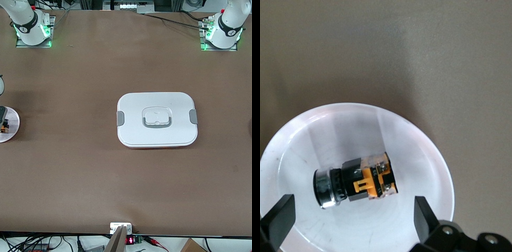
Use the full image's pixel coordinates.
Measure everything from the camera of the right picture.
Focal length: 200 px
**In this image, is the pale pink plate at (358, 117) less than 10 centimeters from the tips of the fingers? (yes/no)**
Yes

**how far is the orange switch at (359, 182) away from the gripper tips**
Looks like 0.6 inches.

